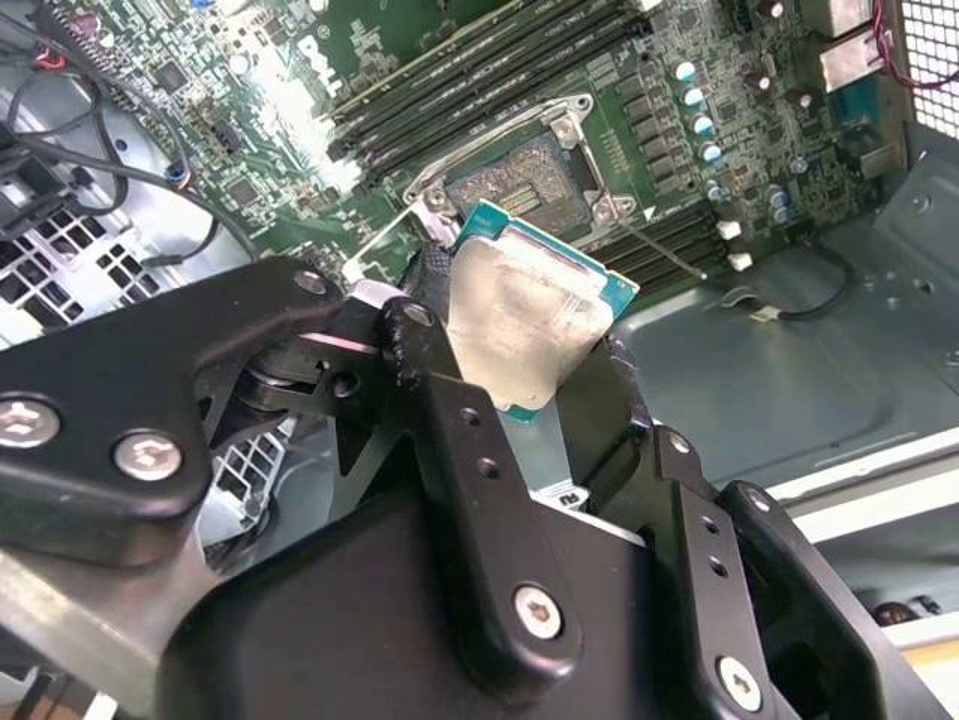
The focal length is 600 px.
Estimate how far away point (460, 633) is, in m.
0.062
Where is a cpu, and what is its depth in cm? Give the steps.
Pixel: (525, 314)
Edge pixels: (449, 277), (585, 356)
Size in pixels = sqrt((585 - 449)^2 + (356 - 277)^2) = 157 px
Physical size ≈ 4.0 cm
Distance = focal length * physical size / size in pixels = 600 * 4.0 / 157 = 15.3 cm
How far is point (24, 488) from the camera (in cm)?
5.3
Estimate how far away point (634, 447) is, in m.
0.122
